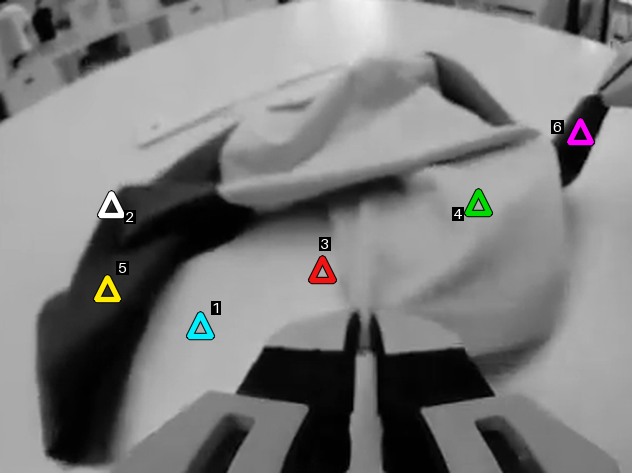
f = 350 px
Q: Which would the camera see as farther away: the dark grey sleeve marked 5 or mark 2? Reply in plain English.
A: The farther one is mark 2.
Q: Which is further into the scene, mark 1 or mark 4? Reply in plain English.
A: I'd go with mark 1.
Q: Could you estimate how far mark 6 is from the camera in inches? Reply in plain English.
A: Depth: 6.3 inches.
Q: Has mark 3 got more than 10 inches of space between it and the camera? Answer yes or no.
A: No.
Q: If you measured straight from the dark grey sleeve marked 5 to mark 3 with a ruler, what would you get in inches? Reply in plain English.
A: Roughly 5.2 inches in a straight line.
